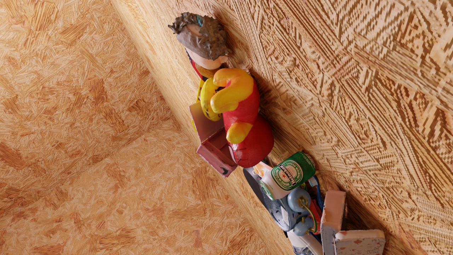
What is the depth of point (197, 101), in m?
0.96
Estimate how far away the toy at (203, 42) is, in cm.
65.3
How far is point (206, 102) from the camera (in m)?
0.67
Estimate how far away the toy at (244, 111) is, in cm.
65.1
